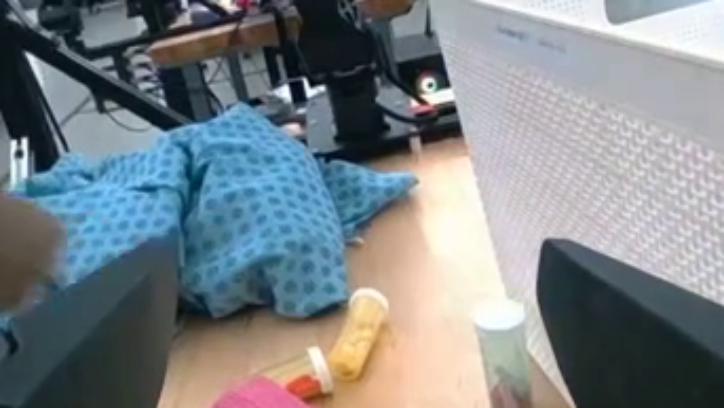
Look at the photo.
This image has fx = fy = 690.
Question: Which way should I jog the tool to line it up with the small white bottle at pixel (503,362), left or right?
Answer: right

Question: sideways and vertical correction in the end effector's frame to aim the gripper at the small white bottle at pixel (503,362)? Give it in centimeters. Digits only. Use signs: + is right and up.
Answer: (8.8, -16.0)

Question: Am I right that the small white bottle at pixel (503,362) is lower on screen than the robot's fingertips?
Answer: yes

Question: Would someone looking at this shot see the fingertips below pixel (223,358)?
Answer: no

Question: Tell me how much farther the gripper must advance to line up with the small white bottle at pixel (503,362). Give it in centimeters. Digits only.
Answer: 18.5

